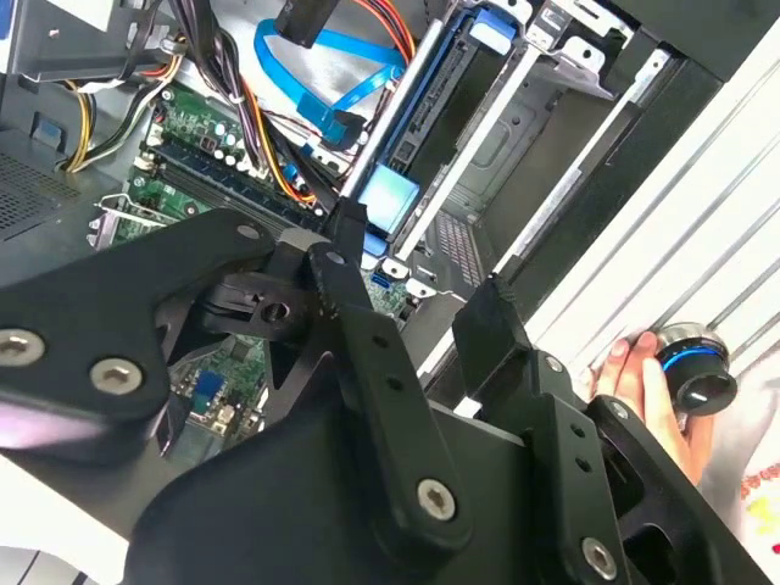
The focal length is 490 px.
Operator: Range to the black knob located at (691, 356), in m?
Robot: 0.392 metres
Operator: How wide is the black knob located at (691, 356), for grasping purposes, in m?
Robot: 0.053 metres
